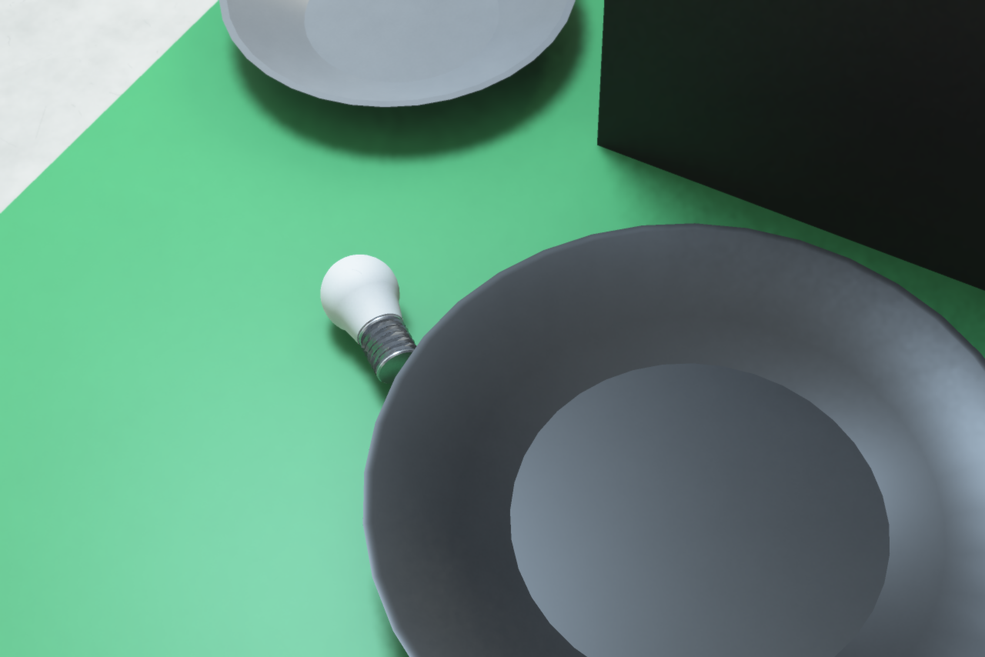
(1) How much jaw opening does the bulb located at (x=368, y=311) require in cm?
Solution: ~2.2 centimeters
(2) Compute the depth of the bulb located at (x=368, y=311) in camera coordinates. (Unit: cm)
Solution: ~47.9 centimeters
